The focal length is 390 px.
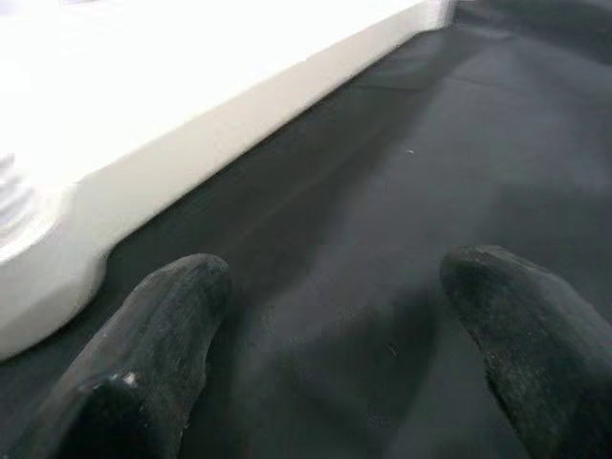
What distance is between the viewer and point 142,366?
0.060m

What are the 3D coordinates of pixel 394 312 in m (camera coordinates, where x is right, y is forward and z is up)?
(0.026, 0.114, -0.026)

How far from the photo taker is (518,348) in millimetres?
70

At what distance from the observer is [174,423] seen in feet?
0.224

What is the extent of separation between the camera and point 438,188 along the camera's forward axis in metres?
0.158

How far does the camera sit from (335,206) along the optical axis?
0.502ft

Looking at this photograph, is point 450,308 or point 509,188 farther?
point 509,188

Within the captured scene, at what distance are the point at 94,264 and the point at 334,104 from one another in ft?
0.467

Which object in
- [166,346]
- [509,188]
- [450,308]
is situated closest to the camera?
[166,346]

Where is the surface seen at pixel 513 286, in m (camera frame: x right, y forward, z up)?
(0.040, 0.074, -0.012)

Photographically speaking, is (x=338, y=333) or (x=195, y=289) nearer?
(x=195, y=289)

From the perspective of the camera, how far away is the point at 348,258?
132 millimetres

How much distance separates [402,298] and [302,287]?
0.031 metres

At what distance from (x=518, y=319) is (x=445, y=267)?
29 millimetres

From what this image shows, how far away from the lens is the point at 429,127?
0.647 feet

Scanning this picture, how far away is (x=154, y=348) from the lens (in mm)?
63

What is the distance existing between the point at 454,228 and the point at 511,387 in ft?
0.241

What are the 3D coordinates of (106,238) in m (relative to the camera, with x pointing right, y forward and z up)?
(-0.062, 0.121, -0.004)

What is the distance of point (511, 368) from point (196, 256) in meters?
0.070

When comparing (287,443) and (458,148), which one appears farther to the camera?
(458,148)

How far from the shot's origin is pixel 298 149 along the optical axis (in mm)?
177

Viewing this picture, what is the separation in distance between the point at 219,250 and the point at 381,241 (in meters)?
0.057

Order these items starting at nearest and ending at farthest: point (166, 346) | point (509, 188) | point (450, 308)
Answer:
point (166, 346) → point (450, 308) → point (509, 188)
